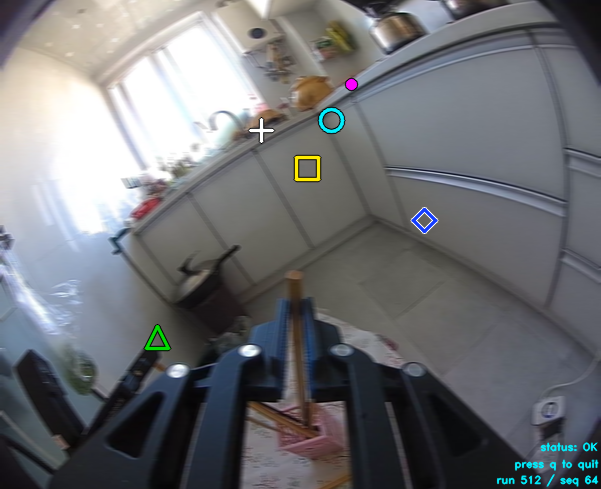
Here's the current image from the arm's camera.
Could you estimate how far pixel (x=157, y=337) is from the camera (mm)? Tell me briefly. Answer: That's 851mm.
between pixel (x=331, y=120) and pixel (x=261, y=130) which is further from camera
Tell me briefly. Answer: Pixel (x=261, y=130) sits farther back.
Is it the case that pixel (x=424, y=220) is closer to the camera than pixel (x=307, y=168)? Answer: yes
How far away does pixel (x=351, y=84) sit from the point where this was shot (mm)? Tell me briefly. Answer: Roughly 646mm from the viewpoint.
